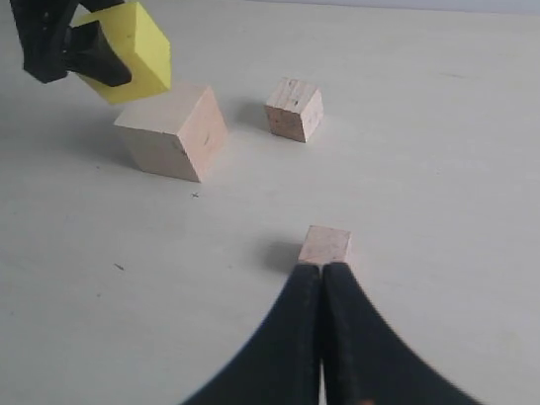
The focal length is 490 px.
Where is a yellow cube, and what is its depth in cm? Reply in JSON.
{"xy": [120, 23], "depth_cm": 38.2}
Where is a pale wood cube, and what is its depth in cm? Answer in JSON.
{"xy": [172, 131], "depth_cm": 49.7}
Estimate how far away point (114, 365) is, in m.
0.431
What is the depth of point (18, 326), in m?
0.467
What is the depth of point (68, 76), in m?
0.716
